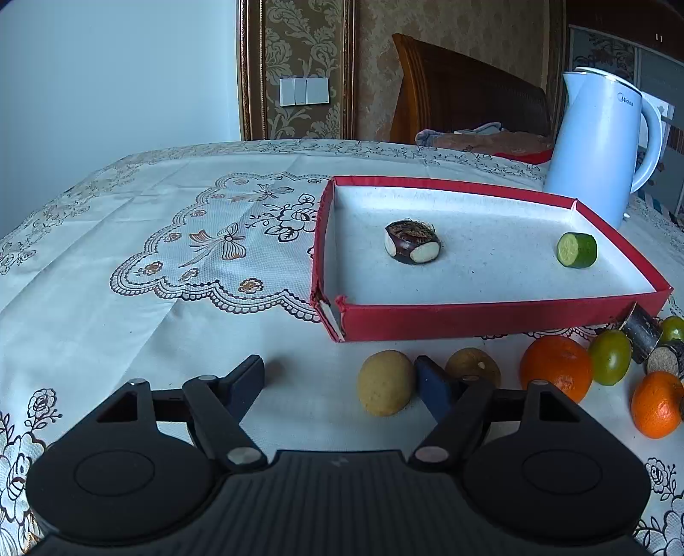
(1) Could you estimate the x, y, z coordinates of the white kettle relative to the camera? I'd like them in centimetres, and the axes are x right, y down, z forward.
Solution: 36.3, -18.9, 31.5
